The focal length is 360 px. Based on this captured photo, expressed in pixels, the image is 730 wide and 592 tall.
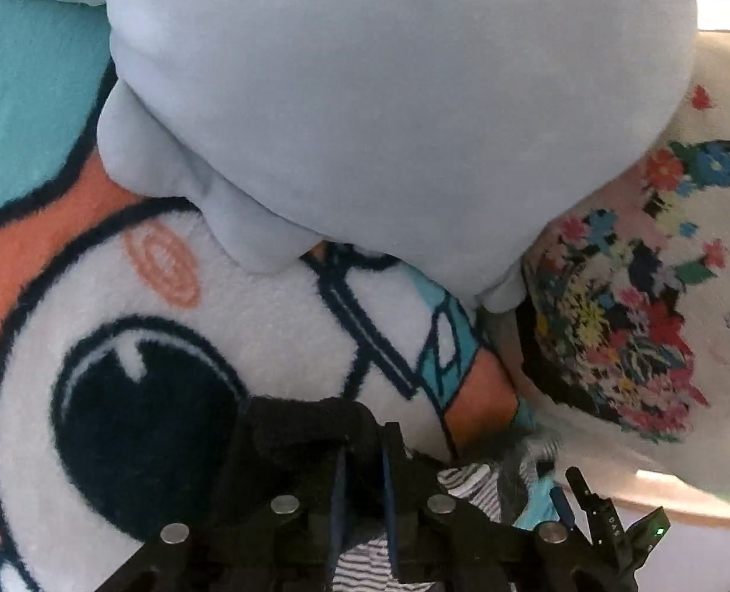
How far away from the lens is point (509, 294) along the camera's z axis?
0.22 meters

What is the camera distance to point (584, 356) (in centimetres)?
17.2

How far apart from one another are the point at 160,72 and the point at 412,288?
17.4 centimetres

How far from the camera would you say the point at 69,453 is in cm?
8.5

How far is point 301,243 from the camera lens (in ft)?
0.48

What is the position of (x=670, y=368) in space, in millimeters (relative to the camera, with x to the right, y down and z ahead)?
(146, 29, 123)

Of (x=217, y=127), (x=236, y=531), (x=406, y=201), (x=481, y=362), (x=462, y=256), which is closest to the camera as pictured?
(x=236, y=531)

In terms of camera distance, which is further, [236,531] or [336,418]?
[336,418]

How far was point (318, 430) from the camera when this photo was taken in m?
0.10

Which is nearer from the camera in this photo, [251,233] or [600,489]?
[251,233]

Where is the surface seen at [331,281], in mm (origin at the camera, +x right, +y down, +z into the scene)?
(-16, -7, 174)

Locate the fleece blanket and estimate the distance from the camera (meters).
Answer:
(264, 321), 0.149 meters

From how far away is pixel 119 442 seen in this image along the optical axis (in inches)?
3.98

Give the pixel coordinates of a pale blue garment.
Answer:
[399,98]

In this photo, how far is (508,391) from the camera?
0.34m

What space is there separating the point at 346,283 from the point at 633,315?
0.14 meters

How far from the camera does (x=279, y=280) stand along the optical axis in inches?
6.05

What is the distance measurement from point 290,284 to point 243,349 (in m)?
0.04

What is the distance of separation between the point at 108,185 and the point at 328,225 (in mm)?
85
